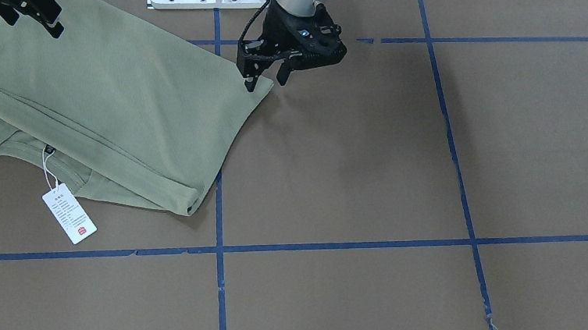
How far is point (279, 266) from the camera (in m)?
0.828
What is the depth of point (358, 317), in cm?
80.3
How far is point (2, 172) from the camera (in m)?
0.875
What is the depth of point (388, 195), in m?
0.886
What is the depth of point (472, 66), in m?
1.007
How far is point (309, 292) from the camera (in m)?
0.811
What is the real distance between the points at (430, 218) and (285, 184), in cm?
24.1
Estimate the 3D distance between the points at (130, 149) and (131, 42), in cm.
21.4
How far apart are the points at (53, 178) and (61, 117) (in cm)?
11.1
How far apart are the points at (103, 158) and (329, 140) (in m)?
0.379
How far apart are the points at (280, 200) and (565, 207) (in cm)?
47.1
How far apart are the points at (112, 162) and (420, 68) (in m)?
0.581
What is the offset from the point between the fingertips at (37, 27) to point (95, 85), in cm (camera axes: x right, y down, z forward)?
5.8, 7.0, 10.7
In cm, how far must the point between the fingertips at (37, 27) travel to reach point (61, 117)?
15.2
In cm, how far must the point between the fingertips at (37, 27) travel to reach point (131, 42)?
18.2
